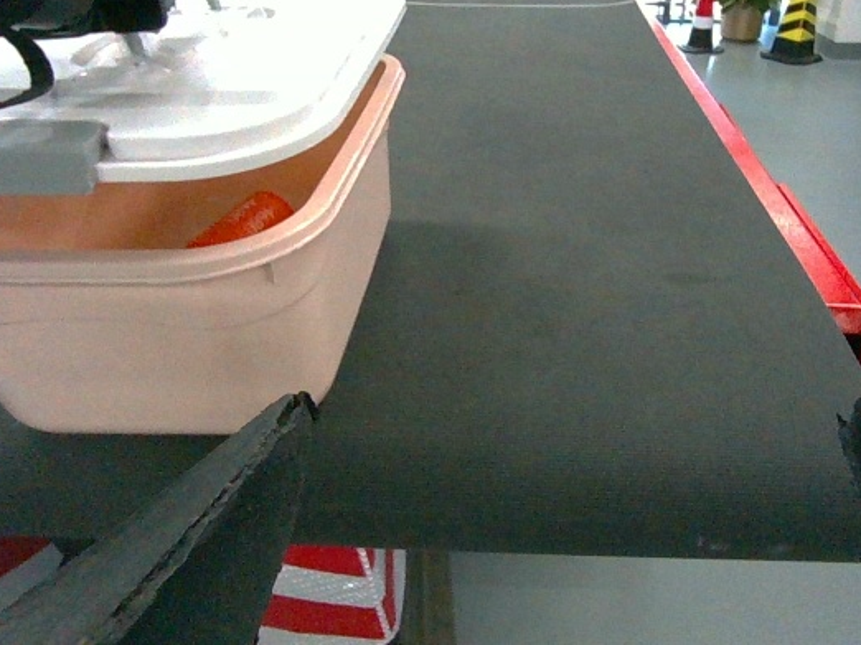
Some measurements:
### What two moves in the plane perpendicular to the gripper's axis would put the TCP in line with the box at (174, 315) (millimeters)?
Left 174 millimeters, then down 108 millimeters

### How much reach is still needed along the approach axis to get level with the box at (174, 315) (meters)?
Around 0.179 meters

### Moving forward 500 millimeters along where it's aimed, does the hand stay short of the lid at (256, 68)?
No

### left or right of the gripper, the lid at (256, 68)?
Left

